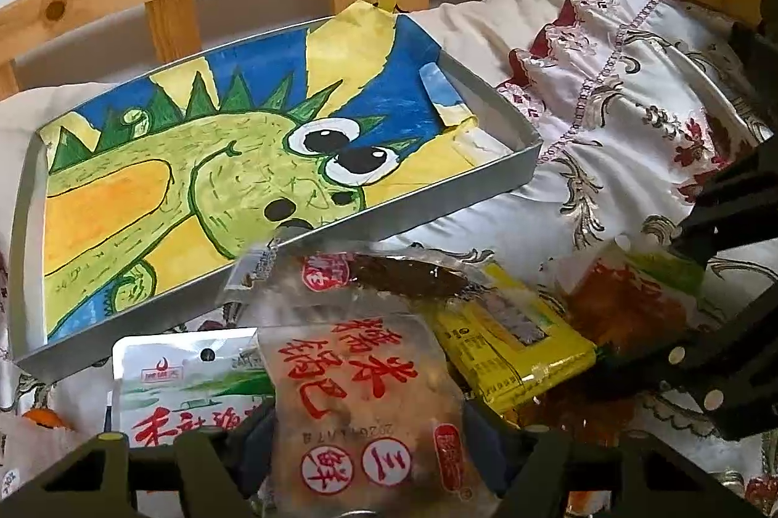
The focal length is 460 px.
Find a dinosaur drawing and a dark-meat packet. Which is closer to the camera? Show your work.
Dinosaur drawing: at (222, 167), depth ≈ 31.1 cm
Dark-meat packet: at (408, 275), depth ≈ 21.4 cm
Comparison: 21.4 < 31.1
Answer: dark-meat packet
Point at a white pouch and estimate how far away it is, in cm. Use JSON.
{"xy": [172, 395], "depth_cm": 18.8}
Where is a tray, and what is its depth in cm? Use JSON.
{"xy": [519, 161], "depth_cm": 26.7}
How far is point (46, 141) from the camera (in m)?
0.32
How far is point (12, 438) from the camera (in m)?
0.15
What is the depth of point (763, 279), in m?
0.18
